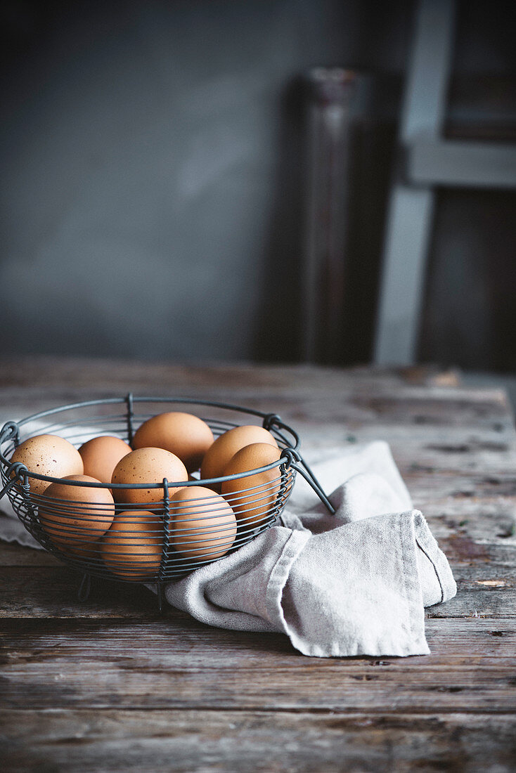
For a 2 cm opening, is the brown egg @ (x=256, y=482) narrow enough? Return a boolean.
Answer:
False
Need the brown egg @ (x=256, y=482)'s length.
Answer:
5.6 cm.
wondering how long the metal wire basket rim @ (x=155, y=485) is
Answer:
16.5 cm.
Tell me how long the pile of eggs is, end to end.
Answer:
15.9 cm.
